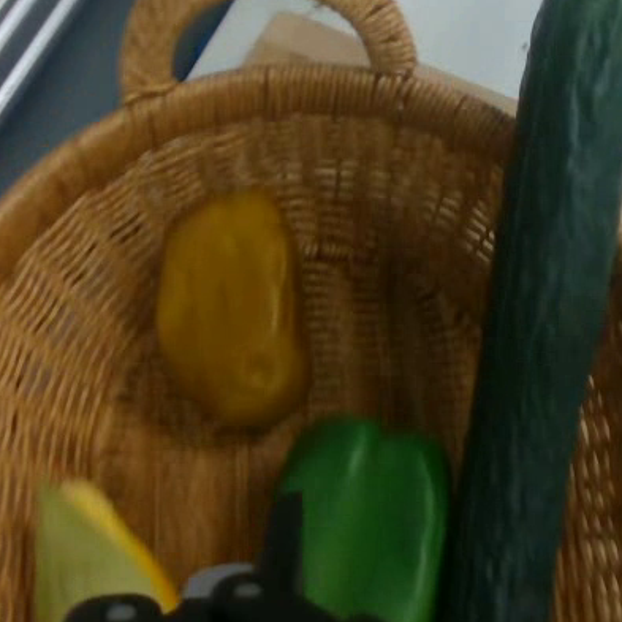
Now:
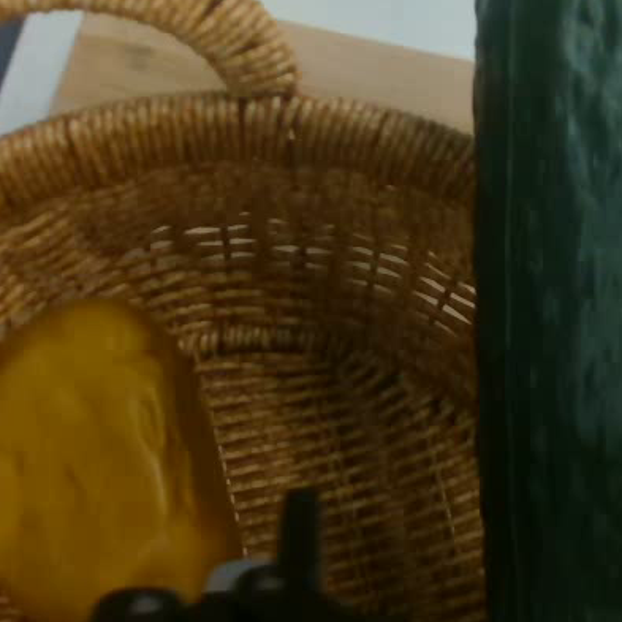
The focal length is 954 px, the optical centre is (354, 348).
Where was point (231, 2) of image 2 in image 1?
[387, 10]
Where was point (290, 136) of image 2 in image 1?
[400, 106]
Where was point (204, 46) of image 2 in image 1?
[366, 33]
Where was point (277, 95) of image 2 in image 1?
[400, 75]
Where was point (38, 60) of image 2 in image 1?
[228, 52]
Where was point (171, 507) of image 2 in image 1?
[280, 321]
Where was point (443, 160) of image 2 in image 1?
[496, 131]
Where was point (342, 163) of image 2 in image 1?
[431, 129]
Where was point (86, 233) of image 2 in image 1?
[251, 154]
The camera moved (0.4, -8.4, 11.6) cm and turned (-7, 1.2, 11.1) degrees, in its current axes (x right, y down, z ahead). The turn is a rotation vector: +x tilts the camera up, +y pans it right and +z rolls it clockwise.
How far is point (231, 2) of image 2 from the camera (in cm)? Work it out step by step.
Match in image 1: (387, 10)
Lens distortion: small
Without the rotation = (387, 10) rotated by (7, -1.2, -11.1) degrees = (287, -125)
Disparity in y = -125 − 2 = -127 px
Pixels from centre = -125 − 348 = -473 px
Depth = (focal length × move down − pixels from centre × move ahead) ÷ disparity = (954 × (-8.4) − (-473) × 11.6) ÷ (-127) = (-8013.6 − (-5486.8)) ÷ (-127) = -2526.8 ÷ (-127) = 19.9 cm
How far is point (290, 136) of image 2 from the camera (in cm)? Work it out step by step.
Match in image 1: (400, 106)
Lens distortion: small
Without the rotation = (400, 106) rotated by (7, -1.2, -11.1) degrees = (321, -24)
Disparity in y = -24 − 136 = -160 px
Pixels from centre = -24 − 348 = -372 px
Depth = (focal length × move down − pixels from centre × move ahead) ÷ disparity = (954 × (-8.4) − (-372) × 11.6) ÷ (-160) = (-8013.6 − (-4315.2)) ÷ (-160) = -3698.4 ÷ (-160) = 23.1 cm
